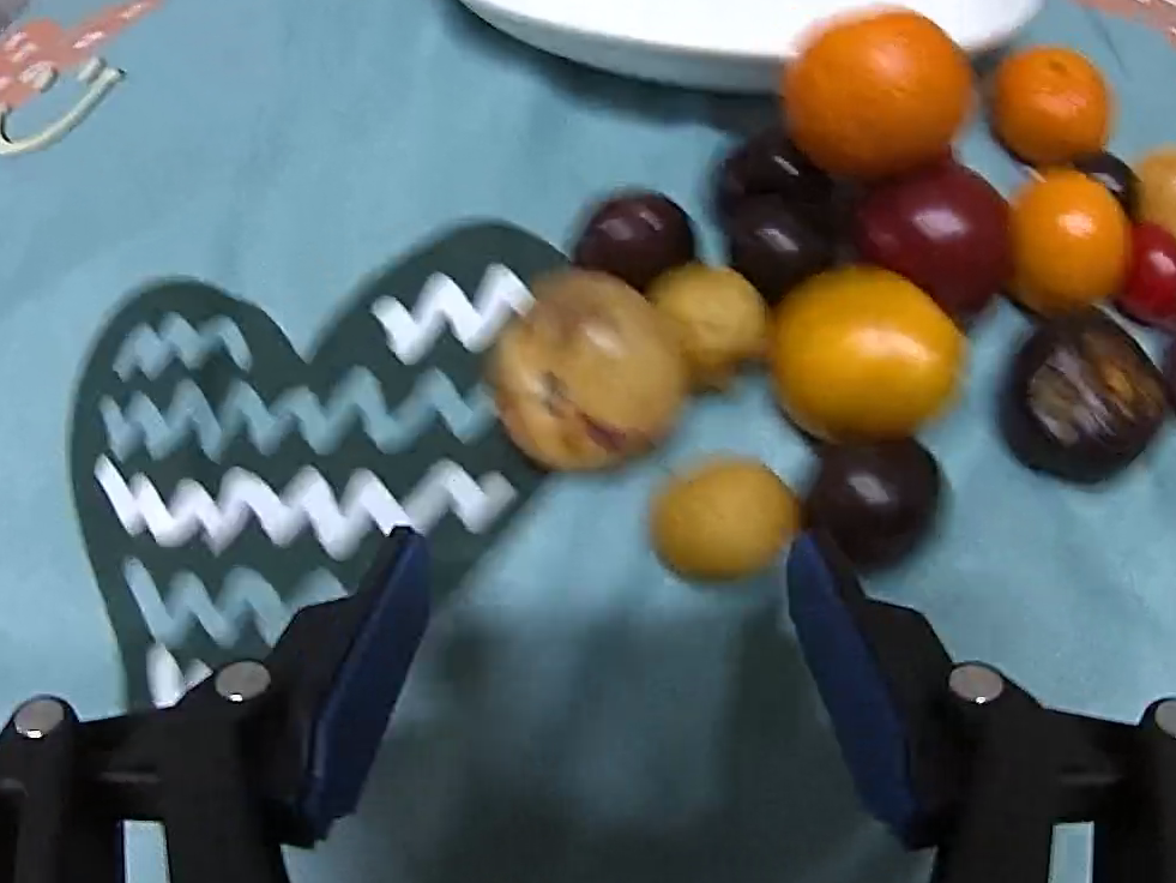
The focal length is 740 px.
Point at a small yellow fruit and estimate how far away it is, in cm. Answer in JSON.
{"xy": [723, 521], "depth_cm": 13.2}
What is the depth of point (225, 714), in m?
0.065
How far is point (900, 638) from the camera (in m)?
0.082
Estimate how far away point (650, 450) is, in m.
0.156
